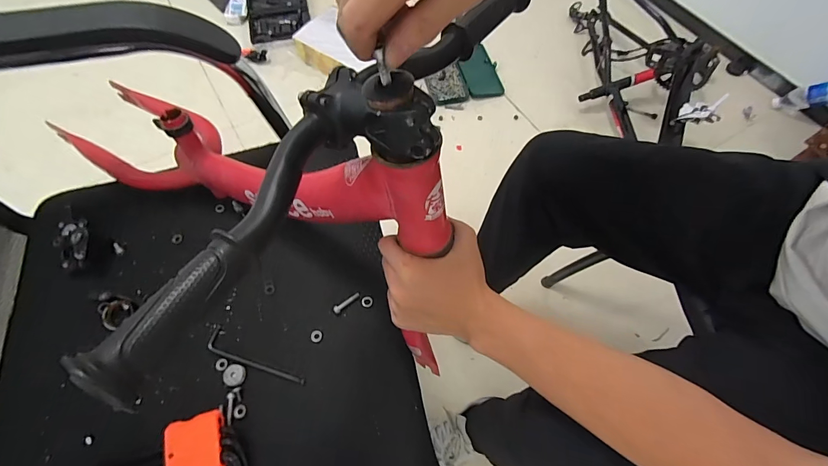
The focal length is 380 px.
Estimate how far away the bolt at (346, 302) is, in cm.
43.5
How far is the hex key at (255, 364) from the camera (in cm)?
41.2
